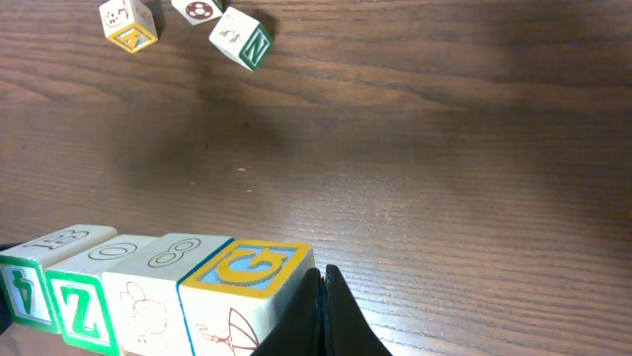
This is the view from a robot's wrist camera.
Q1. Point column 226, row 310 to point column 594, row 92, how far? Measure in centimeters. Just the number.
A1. 25

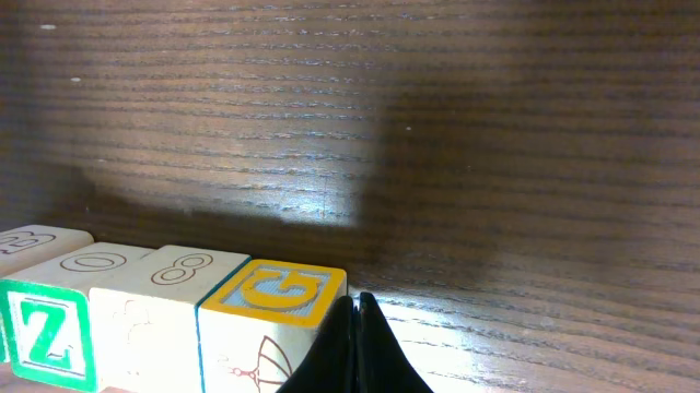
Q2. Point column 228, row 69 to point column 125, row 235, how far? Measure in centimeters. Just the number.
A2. 7

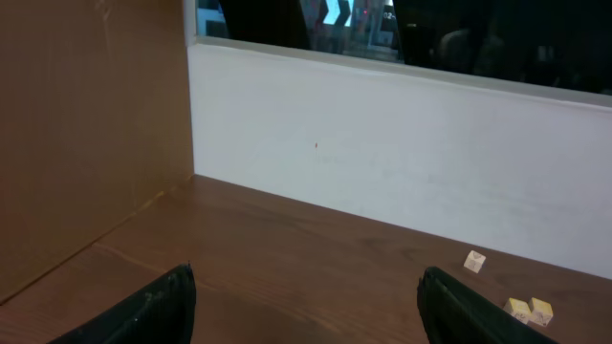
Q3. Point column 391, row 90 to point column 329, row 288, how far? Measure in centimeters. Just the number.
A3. 42

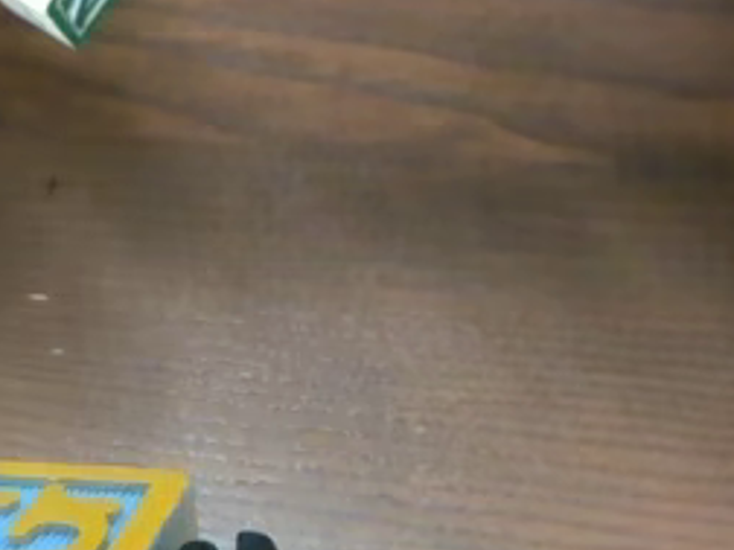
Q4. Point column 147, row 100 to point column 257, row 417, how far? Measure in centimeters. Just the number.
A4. 10

